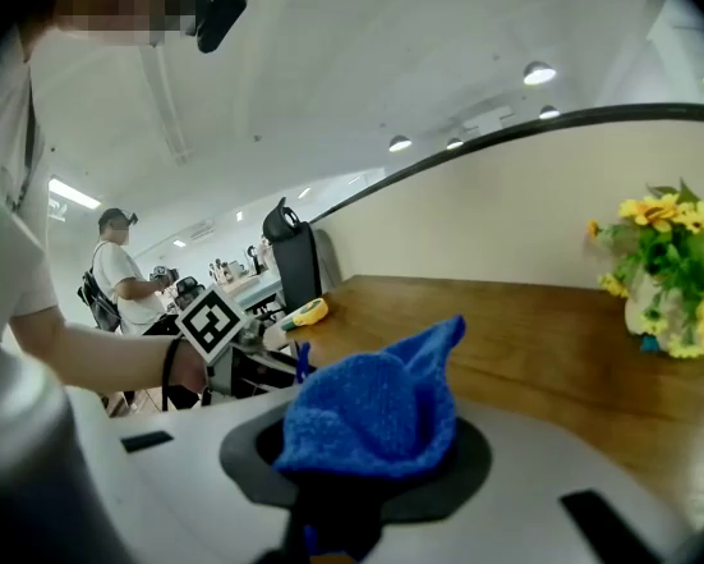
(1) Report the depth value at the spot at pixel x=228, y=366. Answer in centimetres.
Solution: 17.6
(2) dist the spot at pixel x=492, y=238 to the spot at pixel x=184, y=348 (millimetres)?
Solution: 511
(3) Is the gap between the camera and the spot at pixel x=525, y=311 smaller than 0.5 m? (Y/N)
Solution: Y
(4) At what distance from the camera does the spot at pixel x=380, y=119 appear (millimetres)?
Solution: 3680
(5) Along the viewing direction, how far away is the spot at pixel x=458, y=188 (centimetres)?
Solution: 32.3
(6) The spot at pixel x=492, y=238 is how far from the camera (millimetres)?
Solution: 311
